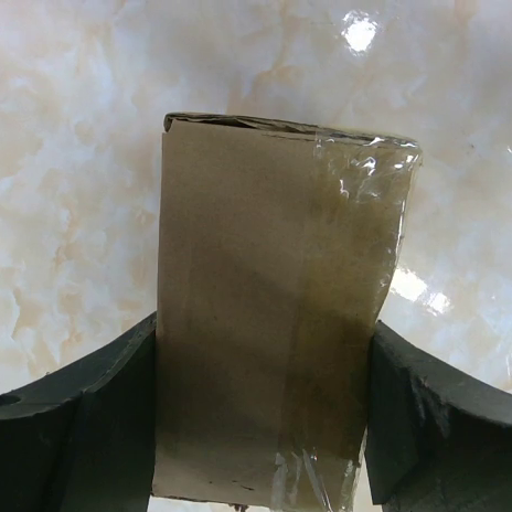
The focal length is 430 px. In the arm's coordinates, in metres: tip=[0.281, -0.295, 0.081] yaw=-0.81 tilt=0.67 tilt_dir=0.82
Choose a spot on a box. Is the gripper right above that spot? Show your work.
Box: at (281, 212)
Where the gripper would land: (260, 320)
Error right in the image ≈ 0.008 m
Error up in the image ≈ 0.040 m
Image right, in the arm's axes = (cos(yaw), sin(yaw)) = (cos(-0.81), sin(-0.81)) = (0.689, -0.724)
Image up, in the arm's axes = (-sin(yaw), cos(yaw)) = (0.724, 0.689)
Move = error right × image right + error up × image up = 0.008 × (0.689, -0.724) + 0.040 × (0.724, 0.689) = (0.034, 0.022) m
Target = tip + move = (0.281, -0.295) + (0.034, 0.022) = (0.315, -0.273) m
Length of the move = √(0.034² + 0.022²) = 0.040 m
Lined up (within 0.02 m)? 0.040 ≥ 0.02, so no
